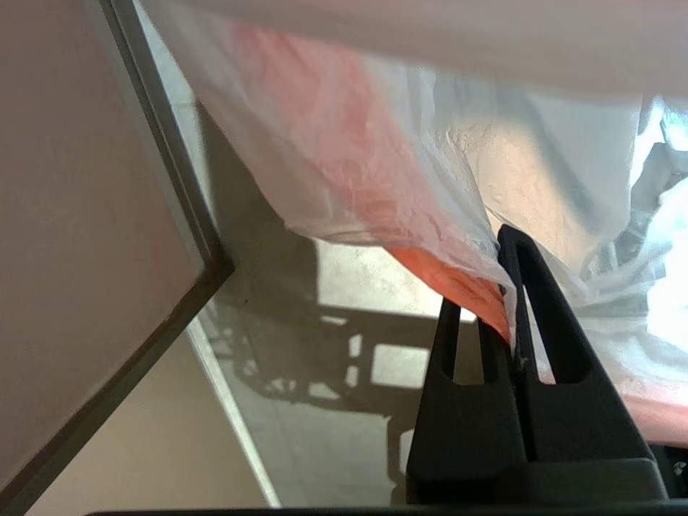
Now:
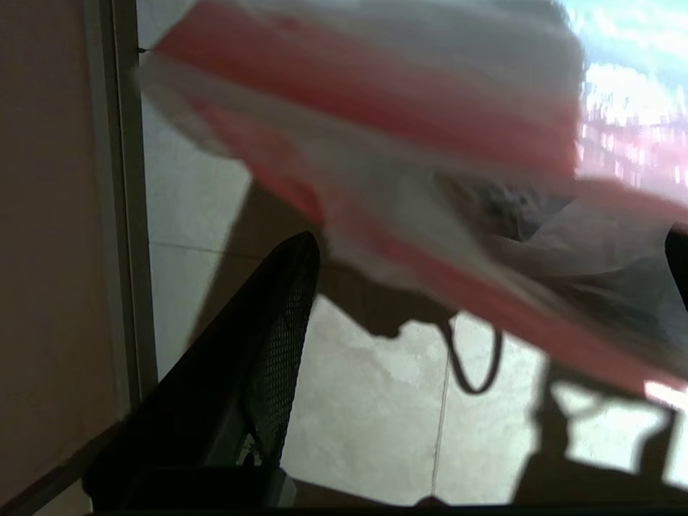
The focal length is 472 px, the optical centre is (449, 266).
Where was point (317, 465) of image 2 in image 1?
[386, 296]
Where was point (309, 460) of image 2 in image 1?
[378, 293]
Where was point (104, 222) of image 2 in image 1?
[122, 89]
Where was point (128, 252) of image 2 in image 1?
[155, 120]
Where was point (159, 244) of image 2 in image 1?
[182, 107]
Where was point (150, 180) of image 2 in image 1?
[151, 35]
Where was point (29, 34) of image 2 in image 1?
out of view
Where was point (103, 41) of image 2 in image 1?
out of view
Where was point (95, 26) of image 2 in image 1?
out of view
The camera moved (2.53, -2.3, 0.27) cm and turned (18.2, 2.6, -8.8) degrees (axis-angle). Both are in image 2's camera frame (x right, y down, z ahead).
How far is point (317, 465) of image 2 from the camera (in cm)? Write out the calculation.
Same point in image 1: (386, 296)
Lens distortion: small
Without the rotation = (386, 296) rotated by (-18.2, -2.6, 8.8) degrees = (342, 442)
Parallax in x = 342 - 317 = 25 px
Pixels from centre = 342 - 449 = -107 px
Depth = (focal length × move right - pixels from centre × move ahead) / parallax = (472 × 2.53 - (-107) × 0.27) / 25 = (1194.16 - (-28.89)) / 25 = 1223.05 / 25 = 48.9 cm
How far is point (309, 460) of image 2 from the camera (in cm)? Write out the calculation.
Same point in image 1: (378, 293)
Lens distortion: small
Without the rotation = (378, 293) rotated by (-18.2, -2.6, 8.8) degrees = (334, 438)
Parallax in x = 334 - 309 = 25 px
Pixels from centre = 334 - 449 = -115 px
Depth = (focal length × move right - pixels from centre × move ahead) / parallax = (472 × 2.53 - (-115) × 0.27) / 25 = (1194.16 - (-31.05)) / 25 = 1225.21 / 25 = 49.0 cm
